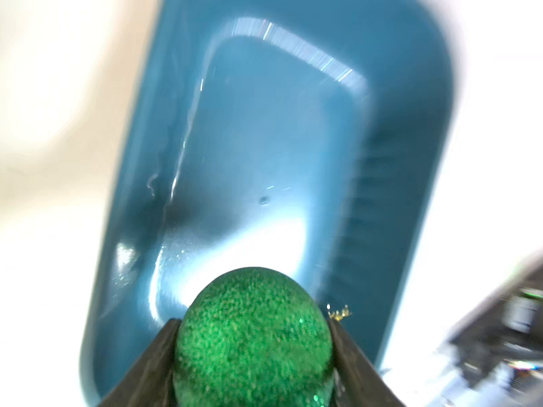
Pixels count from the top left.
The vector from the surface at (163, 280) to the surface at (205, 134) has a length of 10.2 centimetres.
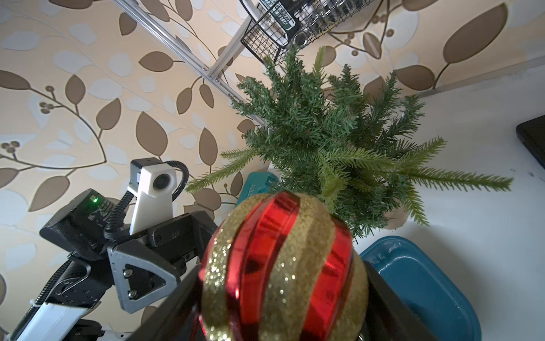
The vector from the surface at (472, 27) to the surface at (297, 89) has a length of 41.8 centimetres.
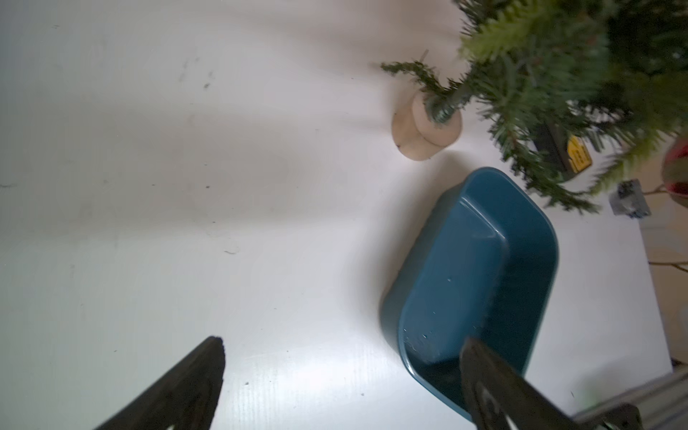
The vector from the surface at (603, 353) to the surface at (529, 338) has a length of 26.0 centimetres.
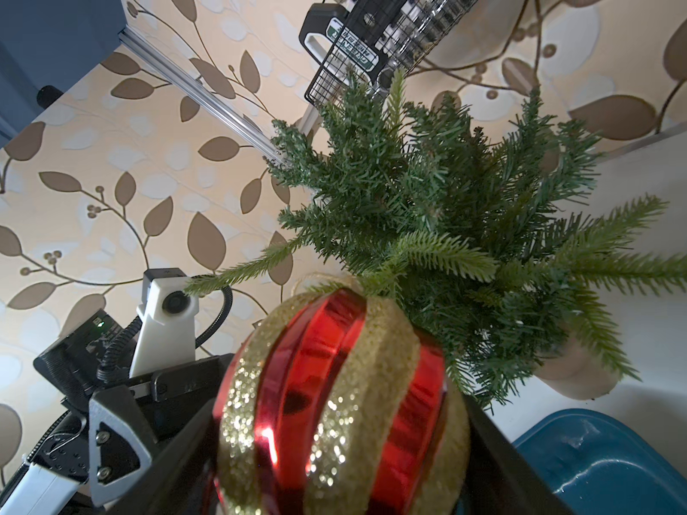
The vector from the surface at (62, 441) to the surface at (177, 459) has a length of 34.7 centimetres.
